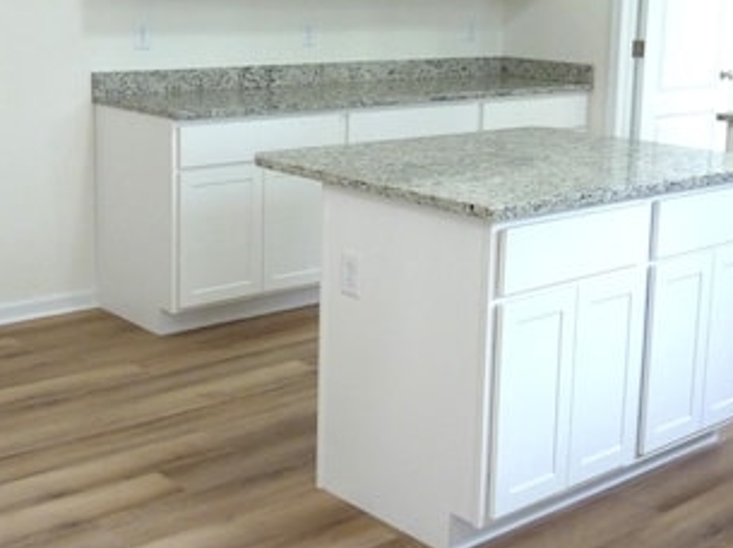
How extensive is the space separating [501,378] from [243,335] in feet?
6.49

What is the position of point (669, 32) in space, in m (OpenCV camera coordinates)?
(1.48, -1.18, 5.63)

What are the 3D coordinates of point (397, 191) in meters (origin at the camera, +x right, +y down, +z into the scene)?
(0.07, -0.20, 2.75)

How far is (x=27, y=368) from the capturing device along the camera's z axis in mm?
4092

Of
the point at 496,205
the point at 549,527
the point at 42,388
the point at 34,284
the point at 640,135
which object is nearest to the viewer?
the point at 496,205

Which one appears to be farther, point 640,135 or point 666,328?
point 640,135

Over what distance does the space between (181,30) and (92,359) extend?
4.78ft

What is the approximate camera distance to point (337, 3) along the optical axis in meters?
5.32

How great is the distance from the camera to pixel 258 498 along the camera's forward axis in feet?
10.4

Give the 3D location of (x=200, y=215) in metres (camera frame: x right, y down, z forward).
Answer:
(-0.62, -0.22, 4.37)

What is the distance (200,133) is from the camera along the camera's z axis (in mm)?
4290

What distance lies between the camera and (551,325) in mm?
2825

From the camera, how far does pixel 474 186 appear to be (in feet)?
9.07

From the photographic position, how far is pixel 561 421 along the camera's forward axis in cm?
294

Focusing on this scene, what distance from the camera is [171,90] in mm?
4815

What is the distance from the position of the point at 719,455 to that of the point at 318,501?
48.7 inches

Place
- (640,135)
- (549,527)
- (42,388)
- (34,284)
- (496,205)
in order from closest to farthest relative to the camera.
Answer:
(496,205), (549,527), (42,388), (34,284), (640,135)

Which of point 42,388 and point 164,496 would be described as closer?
point 164,496

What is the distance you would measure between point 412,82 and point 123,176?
1647mm

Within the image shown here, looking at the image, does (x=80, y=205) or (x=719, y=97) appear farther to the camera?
(x=719, y=97)

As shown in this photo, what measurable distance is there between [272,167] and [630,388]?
1.11m

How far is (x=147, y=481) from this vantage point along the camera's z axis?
3.27 metres

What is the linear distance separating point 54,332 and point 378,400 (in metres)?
1.91
